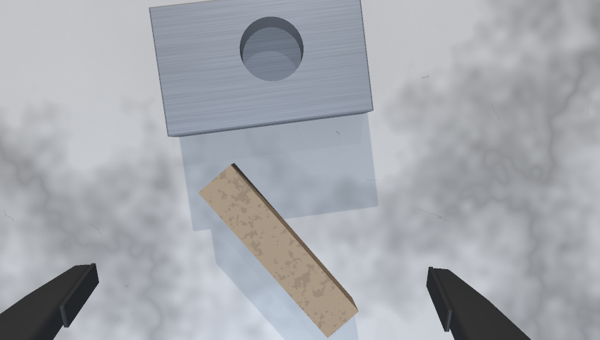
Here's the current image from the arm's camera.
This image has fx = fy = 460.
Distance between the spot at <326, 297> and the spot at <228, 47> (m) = 0.09
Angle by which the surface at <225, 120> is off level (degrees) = 0
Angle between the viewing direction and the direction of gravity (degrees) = 5
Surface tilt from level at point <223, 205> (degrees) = 0
